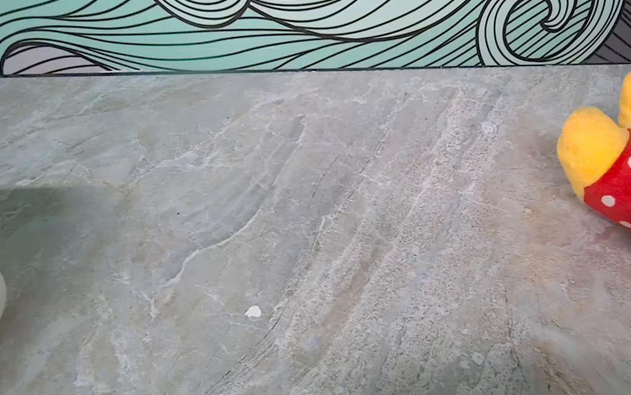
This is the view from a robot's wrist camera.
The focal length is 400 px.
The actual distance between point (58, 347) and point (428, 72) is close to 13.5 inches.
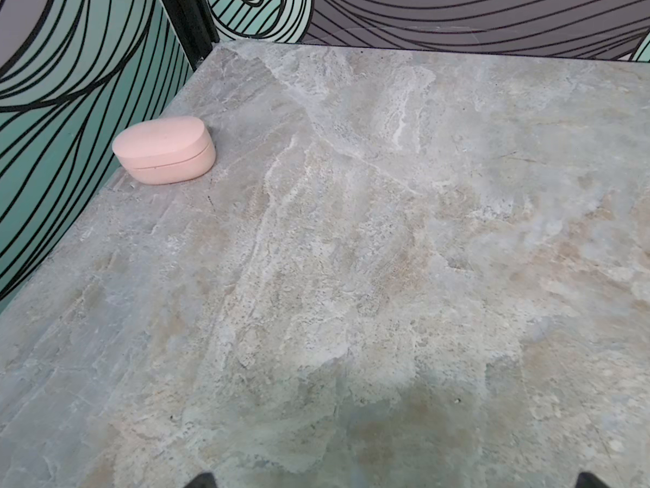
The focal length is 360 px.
The actual distance between point (294, 73) and point (20, 161) is close to 8.3 inches.
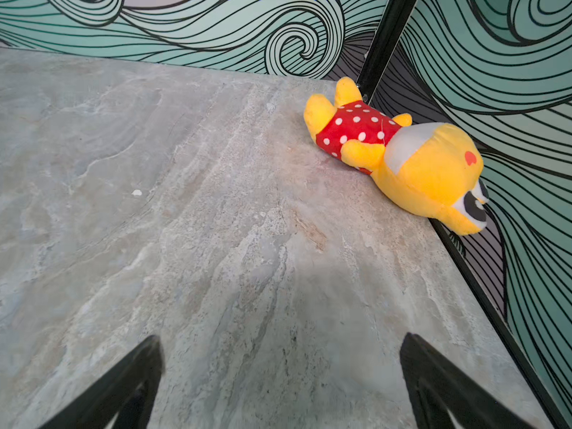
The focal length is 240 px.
The actual distance between point (341, 365) and point (37, 268) is close to 9.3 inches.
